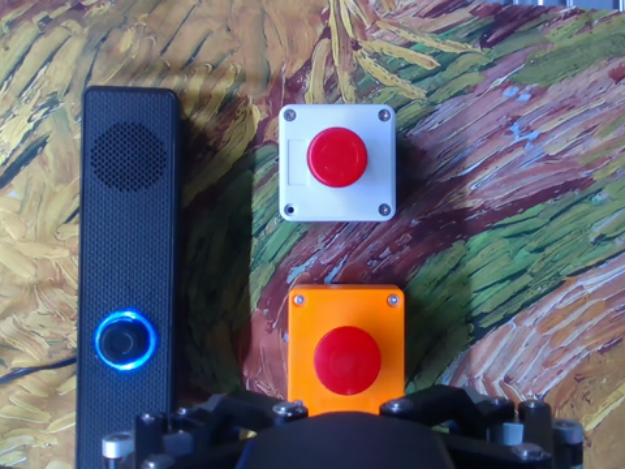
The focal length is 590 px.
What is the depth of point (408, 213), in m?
0.427
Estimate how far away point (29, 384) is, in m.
0.420
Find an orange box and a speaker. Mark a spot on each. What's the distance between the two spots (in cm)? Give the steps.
Orange box: pixel (345, 317), depth ≈ 36.3 cm
Speaker: pixel (132, 115), depth ≈ 36.9 cm
Gap across the image ≈ 18.3 cm
Depth gap = 36.9 − 36.3 = 0.6 cm
Total distance = √(gap across the image² + depth gap²) = √(18.3² + 0.6²) = 18.3 cm
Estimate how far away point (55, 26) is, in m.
0.422
